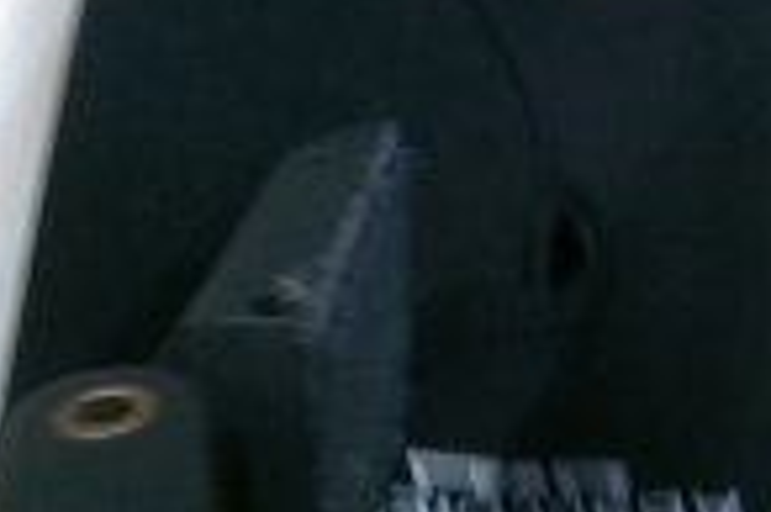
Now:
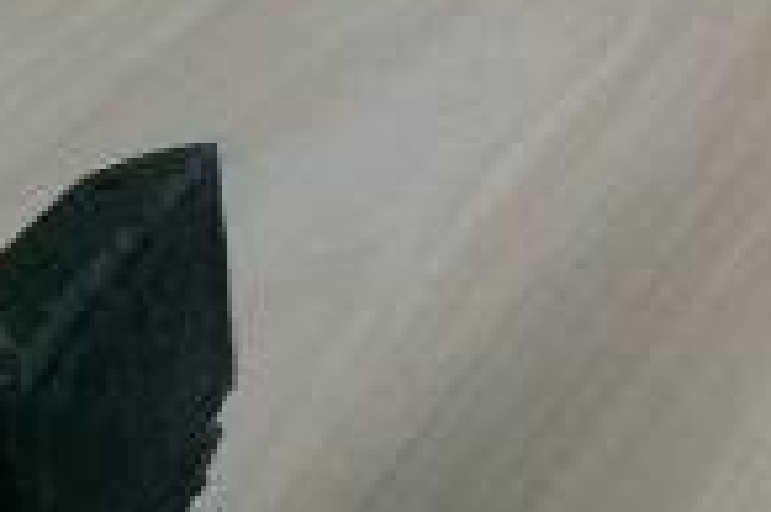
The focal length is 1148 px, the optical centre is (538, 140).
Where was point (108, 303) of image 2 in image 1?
on the gripper
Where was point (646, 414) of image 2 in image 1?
hidden
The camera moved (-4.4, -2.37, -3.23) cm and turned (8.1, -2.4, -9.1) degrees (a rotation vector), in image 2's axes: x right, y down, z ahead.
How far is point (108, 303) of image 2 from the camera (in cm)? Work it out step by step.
Match in image 1: it moves with the camera, so can't triangulate
Estimated depth: about 7.5 cm
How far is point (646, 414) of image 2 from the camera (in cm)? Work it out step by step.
Match in image 1: hidden, so can't triangulate
Estimated depth: about 19.2 cm
